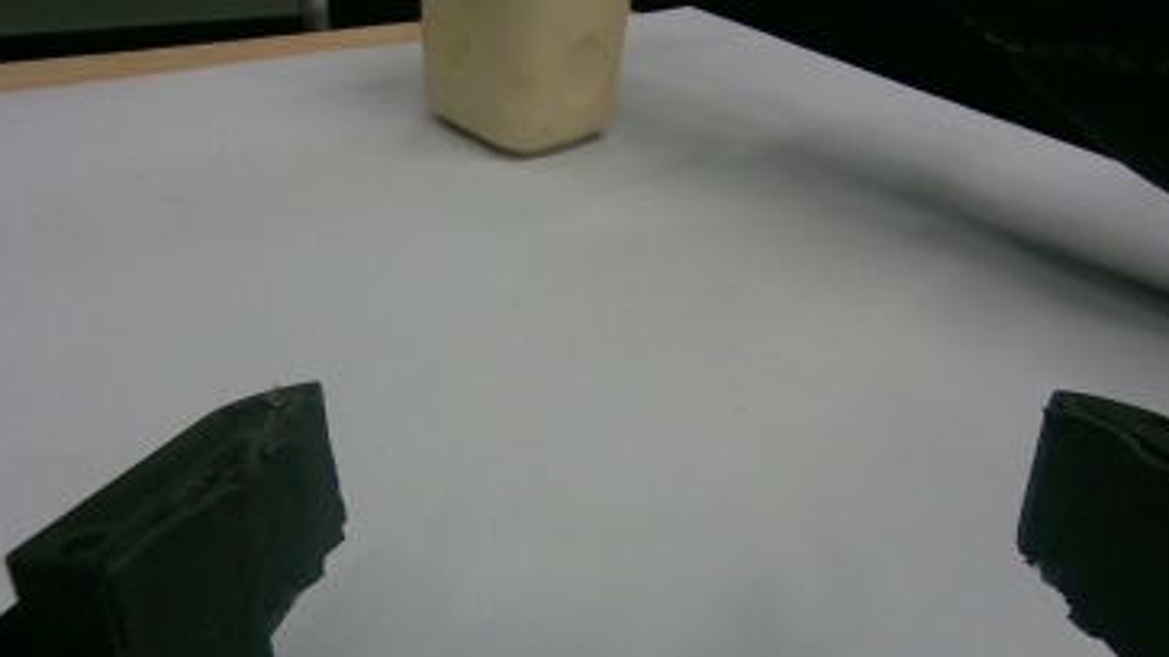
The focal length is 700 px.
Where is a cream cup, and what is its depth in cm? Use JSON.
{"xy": [523, 72], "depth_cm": 32.3}
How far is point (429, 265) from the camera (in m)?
0.272
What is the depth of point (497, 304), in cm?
26.0
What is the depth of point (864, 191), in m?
0.393
